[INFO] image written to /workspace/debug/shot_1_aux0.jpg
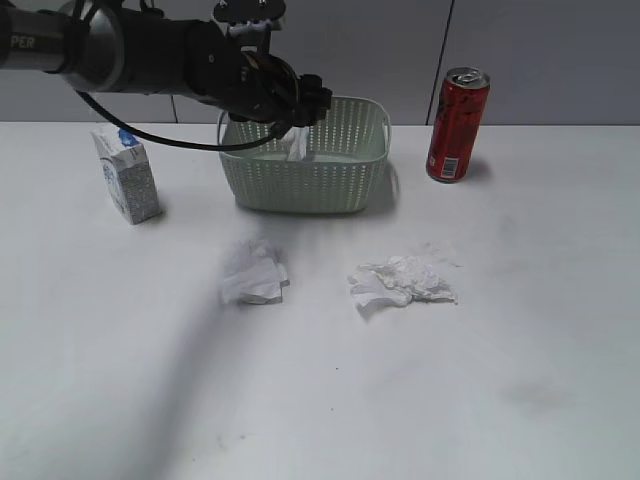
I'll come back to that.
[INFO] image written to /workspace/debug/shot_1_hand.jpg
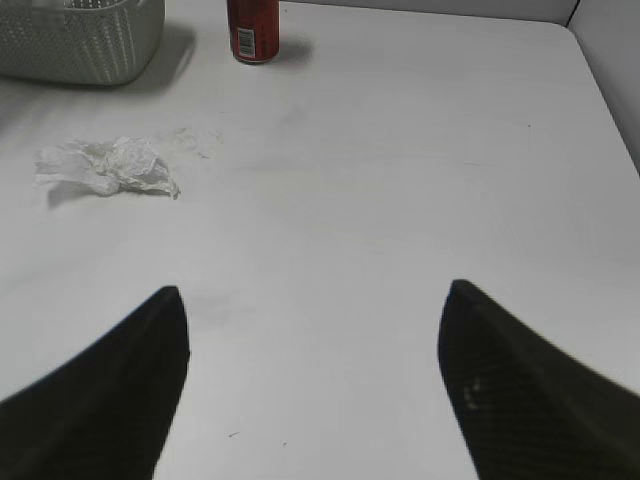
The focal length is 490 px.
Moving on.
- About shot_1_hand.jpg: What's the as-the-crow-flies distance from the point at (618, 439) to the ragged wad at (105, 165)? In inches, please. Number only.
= 17.1
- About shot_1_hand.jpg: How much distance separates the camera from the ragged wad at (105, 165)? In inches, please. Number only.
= 16.8
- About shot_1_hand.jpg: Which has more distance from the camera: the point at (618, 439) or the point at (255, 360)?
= point at (255, 360)
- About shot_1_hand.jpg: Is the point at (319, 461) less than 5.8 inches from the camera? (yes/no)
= no
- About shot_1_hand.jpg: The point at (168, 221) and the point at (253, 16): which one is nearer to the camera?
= point at (168, 221)
